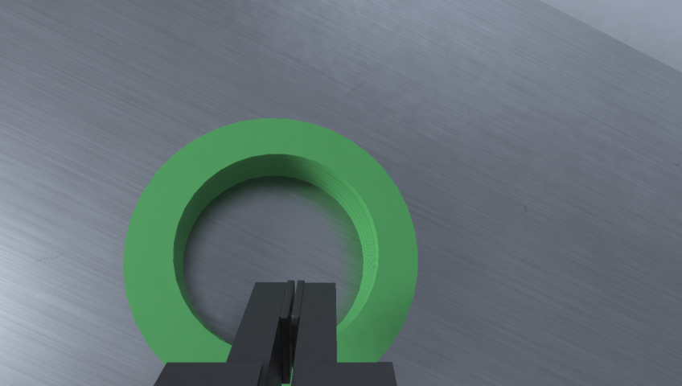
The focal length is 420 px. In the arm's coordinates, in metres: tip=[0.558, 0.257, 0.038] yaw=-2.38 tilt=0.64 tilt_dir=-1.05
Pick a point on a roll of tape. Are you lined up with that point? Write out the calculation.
Roll of tape: at (242, 162)
Where the gripper would land if lowered vertically: (283, 319)
Offset right in the picture ≈ -0.020 m
Offset up in the picture ≈ 0.059 m
Picture right, in the arm's axes = (cos(yaw), sin(yaw)) = (cos(-2.38), sin(-2.38)) = (-0.724, -0.690)
Picture up, in the arm's axes = (-sin(yaw), cos(yaw)) = (0.690, -0.724)
Move = offset right * picture right + offset up * picture up = -0.020 * (-0.724, -0.690) + 0.059 * (0.690, -0.724) = (0.055, -0.029) m
Goal = tip + move = (0.558, 0.257) + (0.055, -0.029) = (0.613, 0.228) m
Distance to move = sqrt(0.055^2 + (-0.029)^2) = 0.062 m
Lined up (within 0.02 m)? 0.062 >= 0.02, so no
